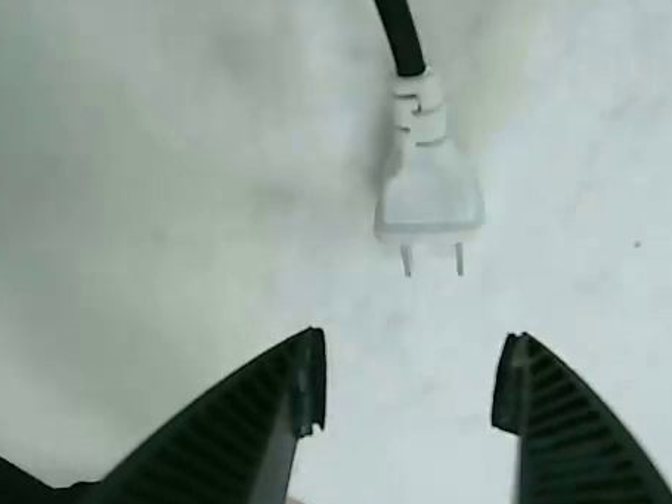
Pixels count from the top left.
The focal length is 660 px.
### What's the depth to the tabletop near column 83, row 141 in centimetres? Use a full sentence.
The picture puts the tabletop near column 83, row 141 at a depth of 15.2 cm.

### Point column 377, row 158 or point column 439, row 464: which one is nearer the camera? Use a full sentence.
Of point column 377, row 158 and point column 439, row 464, the lower depth value goes to point column 377, row 158.

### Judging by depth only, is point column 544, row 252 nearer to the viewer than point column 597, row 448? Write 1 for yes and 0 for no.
0

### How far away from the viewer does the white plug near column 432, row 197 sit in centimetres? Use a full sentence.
The camera is separated from the white plug near column 432, row 197 by 14.3 cm.

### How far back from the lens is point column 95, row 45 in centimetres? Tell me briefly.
The depth of point column 95, row 45 is 13.6 cm.

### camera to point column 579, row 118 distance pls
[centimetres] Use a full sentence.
Seen from the camera, point column 579, row 118 lies at a depth of 13.0 cm.

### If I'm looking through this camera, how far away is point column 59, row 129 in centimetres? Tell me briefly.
Point column 59, row 129 sits 15.1 cm from the camera.

